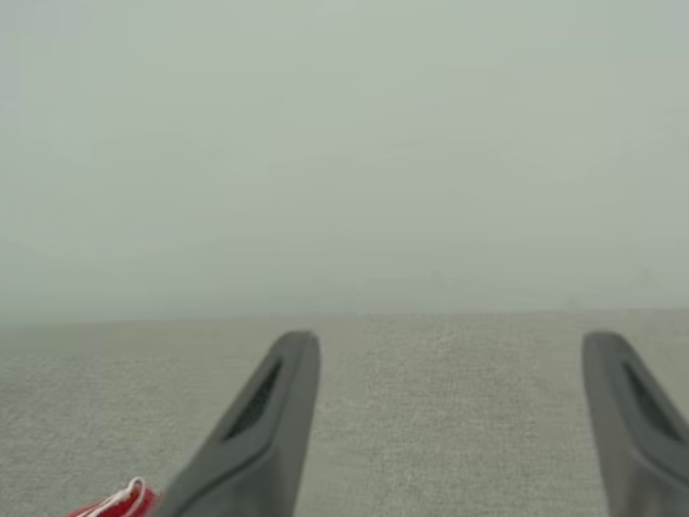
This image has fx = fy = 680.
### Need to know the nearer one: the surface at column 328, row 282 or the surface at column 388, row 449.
The surface at column 388, row 449

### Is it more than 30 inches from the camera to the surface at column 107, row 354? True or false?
False

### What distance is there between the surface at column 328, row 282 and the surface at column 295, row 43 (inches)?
9 inches

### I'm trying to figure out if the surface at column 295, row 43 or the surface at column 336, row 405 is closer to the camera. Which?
The surface at column 336, row 405

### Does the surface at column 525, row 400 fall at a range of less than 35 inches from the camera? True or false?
True

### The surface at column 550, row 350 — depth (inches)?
16 inches

